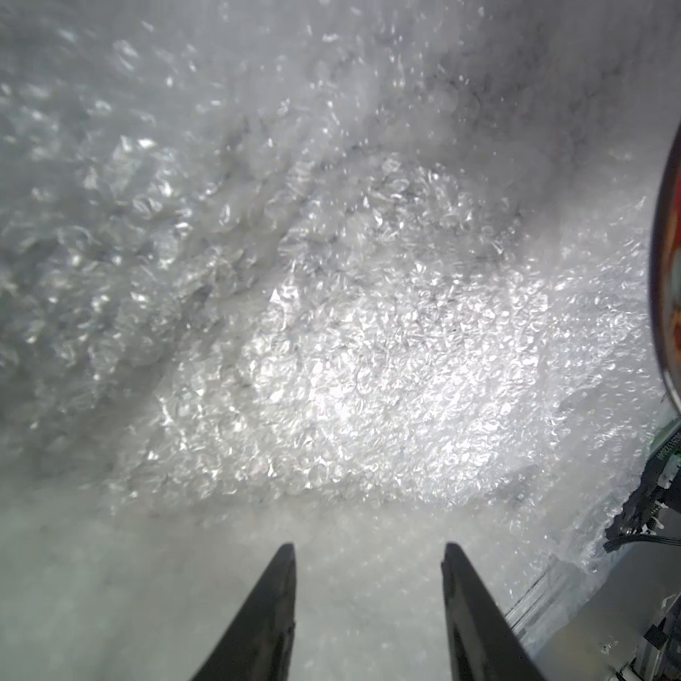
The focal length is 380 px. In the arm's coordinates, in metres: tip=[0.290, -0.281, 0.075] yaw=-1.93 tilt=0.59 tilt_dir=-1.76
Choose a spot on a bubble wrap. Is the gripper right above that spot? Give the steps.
Bubble wrap: at (234, 256)
Spot straight below the gripper: (270, 434)
Gap right in the image ≈ -0.006 m
Gap up in the image ≈ 0.063 m
Image right, in the arm's axes = (cos(yaw), sin(yaw)) = (cos(-1.93), sin(-1.93)) = (-0.352, -0.936)
Image up, in the arm's axes = (-sin(yaw), cos(yaw)) = (0.936, -0.352)
Move = gap right * image right + gap up * image up = -0.006 * (-0.352, -0.936) + 0.063 * (0.936, -0.352) = (0.061, -0.017) m
Goal = tip + move = (0.290, -0.281) + (0.061, -0.017) = (0.351, -0.298) m
Distance to move = sqrt(0.061^2 + (-0.017)^2) = 0.063 m
Lined up (within 0.02 m)? 0.063 >= 0.02, so no
